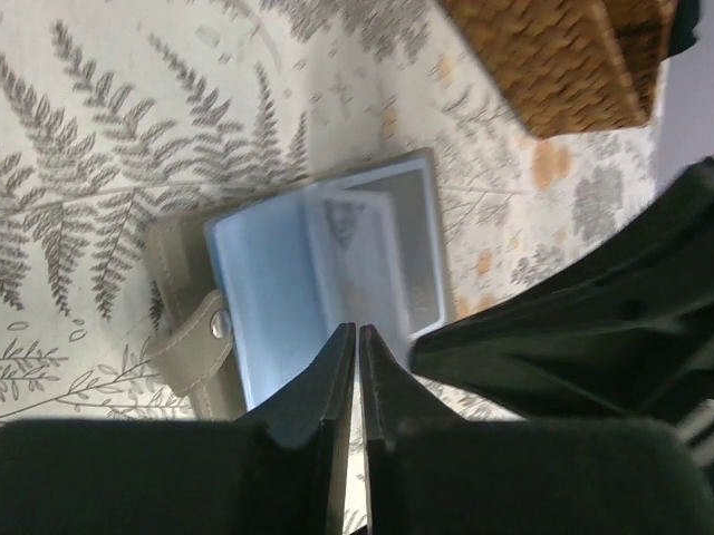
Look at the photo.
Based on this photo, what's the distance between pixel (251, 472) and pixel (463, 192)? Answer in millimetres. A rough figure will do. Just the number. 296
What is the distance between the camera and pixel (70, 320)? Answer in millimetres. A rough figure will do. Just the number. 156
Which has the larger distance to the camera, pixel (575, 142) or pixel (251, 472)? pixel (575, 142)
